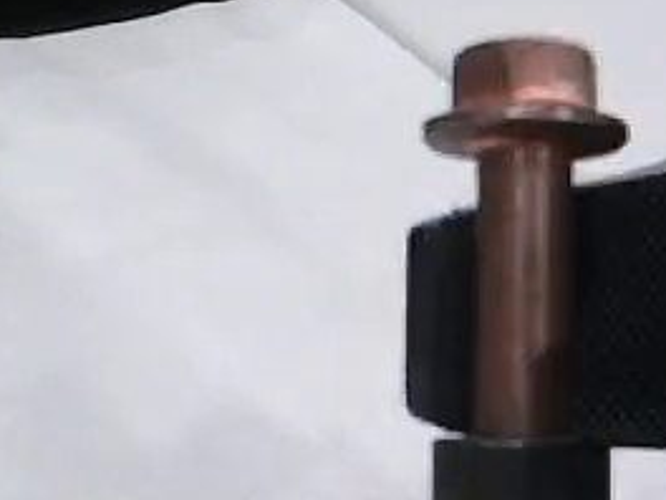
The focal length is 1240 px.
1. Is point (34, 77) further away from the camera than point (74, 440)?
Yes.
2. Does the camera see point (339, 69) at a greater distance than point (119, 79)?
Yes.
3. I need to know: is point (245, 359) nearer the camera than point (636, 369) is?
No.
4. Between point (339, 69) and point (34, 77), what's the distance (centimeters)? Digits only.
21.9
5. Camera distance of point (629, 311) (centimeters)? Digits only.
11.3
